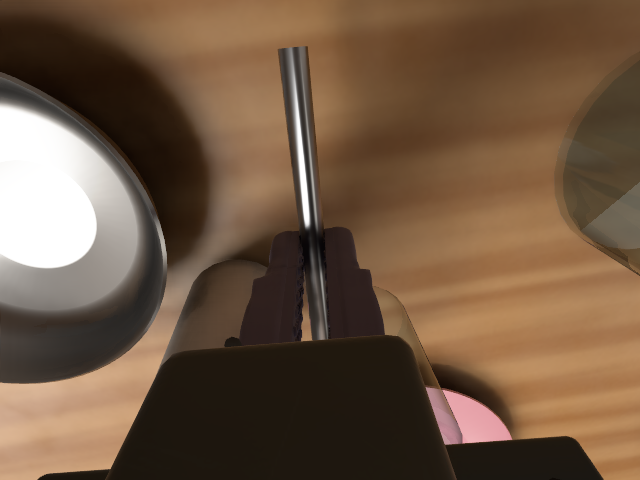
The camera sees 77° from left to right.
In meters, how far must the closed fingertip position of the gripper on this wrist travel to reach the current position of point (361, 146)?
0.069

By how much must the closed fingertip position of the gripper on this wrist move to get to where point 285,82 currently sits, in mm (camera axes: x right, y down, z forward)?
(-9, -55, -35)

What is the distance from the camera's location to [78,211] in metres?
0.204

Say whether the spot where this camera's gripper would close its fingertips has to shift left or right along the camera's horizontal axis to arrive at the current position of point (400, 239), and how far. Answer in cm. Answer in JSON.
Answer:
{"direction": "right", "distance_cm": 4.9}

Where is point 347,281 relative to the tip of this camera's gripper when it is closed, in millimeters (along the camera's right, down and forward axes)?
(11, 10, -45)

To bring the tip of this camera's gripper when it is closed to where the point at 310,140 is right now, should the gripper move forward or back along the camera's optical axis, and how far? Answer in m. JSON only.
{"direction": "back", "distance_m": 0.027}

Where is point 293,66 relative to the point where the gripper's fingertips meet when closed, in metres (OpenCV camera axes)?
(-0.006, -0.059, -0.038)

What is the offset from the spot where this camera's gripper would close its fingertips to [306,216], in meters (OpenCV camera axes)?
(-0.003, -0.012, -0.016)

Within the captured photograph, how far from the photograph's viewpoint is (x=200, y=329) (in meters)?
0.175

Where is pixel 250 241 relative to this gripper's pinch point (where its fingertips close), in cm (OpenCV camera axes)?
(-3.7, -0.2, 5.7)

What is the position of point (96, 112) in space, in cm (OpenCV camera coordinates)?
(-10.6, -6.1, 19.1)

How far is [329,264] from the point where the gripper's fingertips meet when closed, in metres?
0.034

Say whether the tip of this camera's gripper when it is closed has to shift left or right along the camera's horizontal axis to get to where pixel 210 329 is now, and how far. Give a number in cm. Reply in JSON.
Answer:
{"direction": "left", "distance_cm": 4.5}

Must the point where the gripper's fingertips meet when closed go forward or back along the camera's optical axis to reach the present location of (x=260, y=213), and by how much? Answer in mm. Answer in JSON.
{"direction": "forward", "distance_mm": 51}

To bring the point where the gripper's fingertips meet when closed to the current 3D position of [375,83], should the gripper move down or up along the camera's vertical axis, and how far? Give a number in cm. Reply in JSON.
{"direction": "up", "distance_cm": 7.9}

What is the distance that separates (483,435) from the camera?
0.289 metres

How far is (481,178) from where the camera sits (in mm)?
221

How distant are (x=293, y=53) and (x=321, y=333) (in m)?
0.111
